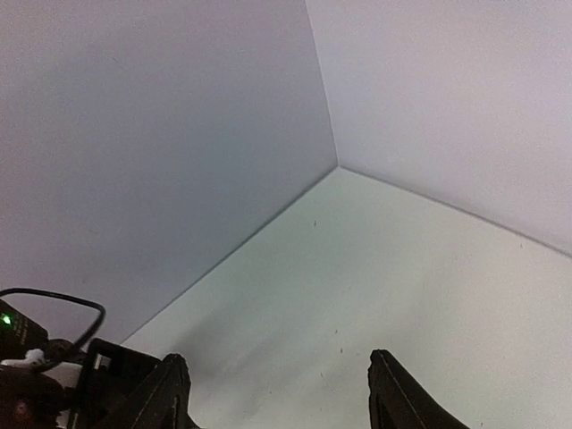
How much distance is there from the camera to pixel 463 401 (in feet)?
1.029

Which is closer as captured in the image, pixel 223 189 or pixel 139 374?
pixel 139 374

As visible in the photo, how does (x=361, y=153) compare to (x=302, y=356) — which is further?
(x=361, y=153)

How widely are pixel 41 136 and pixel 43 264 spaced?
198 mm

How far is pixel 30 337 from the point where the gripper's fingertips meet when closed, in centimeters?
21.7

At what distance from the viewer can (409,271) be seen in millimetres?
505

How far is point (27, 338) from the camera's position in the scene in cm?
17.1

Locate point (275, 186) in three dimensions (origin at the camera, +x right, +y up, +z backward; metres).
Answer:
(-0.009, 0.063, -0.673)

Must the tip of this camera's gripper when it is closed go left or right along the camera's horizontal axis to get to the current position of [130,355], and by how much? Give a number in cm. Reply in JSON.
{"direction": "left", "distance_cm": 10.8}

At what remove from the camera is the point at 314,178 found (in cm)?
75.5

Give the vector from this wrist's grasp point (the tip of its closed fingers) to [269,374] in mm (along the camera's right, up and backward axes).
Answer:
(-15, -192, -333)

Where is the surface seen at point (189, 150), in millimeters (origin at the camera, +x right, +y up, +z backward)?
(-156, 111, -504)

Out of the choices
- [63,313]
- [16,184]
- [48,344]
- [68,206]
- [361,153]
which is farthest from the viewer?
[361,153]

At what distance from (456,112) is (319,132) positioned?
0.328 metres

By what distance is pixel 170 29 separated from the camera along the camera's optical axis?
40.0 cm

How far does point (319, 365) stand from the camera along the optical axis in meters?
0.420

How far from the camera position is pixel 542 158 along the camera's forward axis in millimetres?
385

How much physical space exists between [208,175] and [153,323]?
1.026ft

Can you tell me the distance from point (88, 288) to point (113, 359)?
0.343 metres

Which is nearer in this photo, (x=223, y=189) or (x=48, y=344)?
(x=48, y=344)

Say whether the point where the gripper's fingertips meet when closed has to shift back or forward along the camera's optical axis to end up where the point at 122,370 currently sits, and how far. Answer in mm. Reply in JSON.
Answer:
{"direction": "forward", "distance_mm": 87}

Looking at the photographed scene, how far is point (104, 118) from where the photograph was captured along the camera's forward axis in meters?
0.387

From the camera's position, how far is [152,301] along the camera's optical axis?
550 mm

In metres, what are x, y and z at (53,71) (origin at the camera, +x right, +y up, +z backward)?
(-0.309, 0.196, -0.308)

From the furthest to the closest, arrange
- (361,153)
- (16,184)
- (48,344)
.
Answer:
1. (361,153)
2. (16,184)
3. (48,344)

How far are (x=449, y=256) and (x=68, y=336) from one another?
715 millimetres

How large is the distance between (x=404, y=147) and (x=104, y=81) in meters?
0.579
